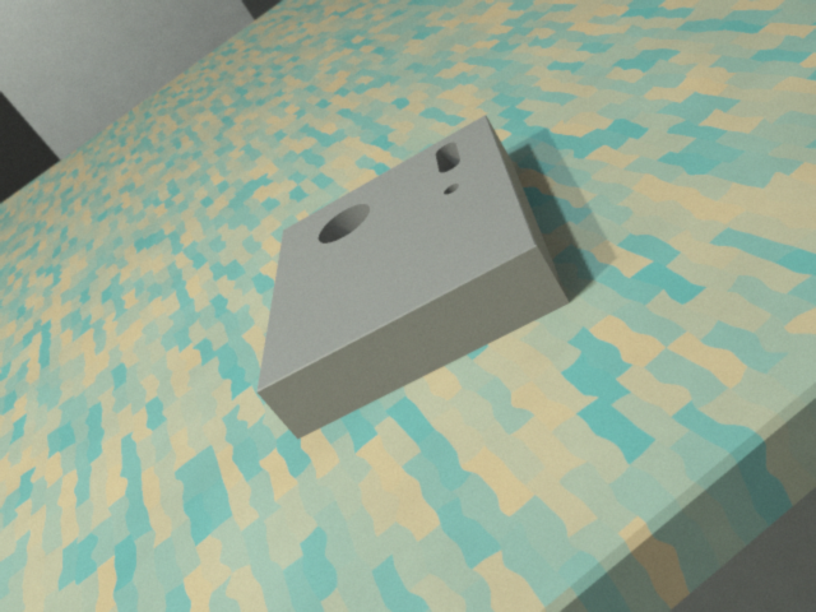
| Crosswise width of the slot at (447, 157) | 1 centimetre |
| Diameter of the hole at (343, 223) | 3 centimetres |
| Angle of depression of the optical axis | 28° |
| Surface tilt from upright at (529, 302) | 0° |
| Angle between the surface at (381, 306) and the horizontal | 0° |
